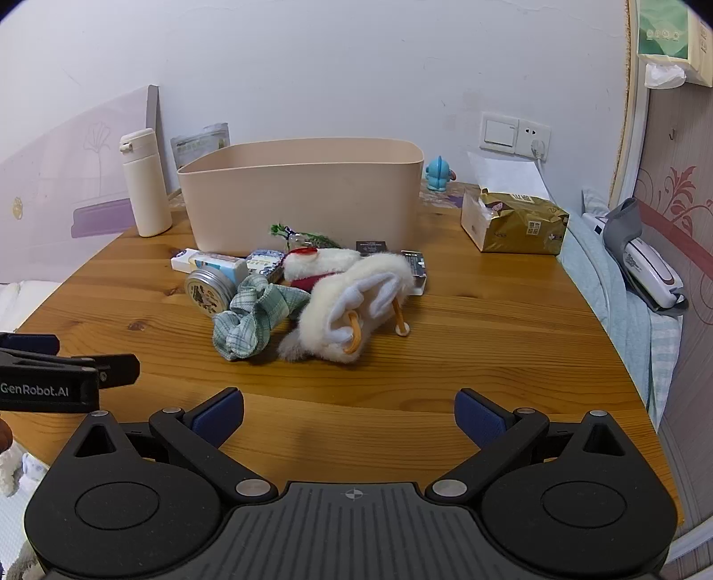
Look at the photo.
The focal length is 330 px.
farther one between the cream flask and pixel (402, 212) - the cream flask
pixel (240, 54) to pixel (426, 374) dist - 0.775 metres
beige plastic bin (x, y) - (302, 192)
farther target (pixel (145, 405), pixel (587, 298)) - pixel (587, 298)
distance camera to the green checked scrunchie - 0.244 metres
